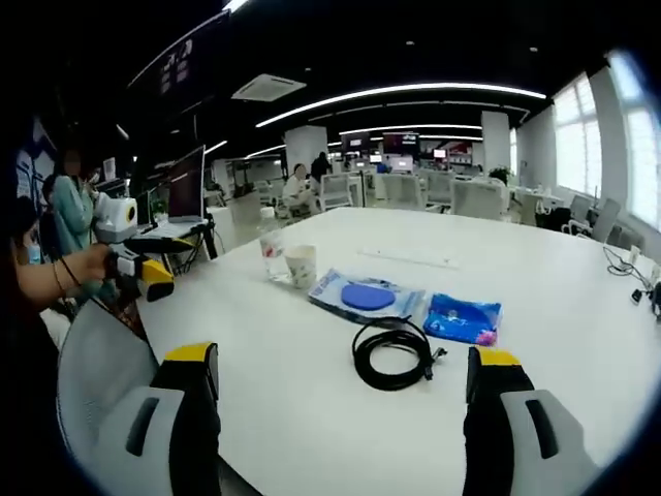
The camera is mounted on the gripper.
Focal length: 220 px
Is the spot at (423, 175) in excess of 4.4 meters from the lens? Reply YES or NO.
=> NO
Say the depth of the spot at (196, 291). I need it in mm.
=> Around 488 millimeters.
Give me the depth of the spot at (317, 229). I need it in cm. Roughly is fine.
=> 90 centimeters, roughly.
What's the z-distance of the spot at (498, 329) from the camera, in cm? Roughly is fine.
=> 29 centimeters or so.
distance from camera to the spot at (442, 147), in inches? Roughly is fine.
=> It's roughly 210 inches from the lens.
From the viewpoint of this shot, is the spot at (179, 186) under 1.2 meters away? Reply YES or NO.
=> YES
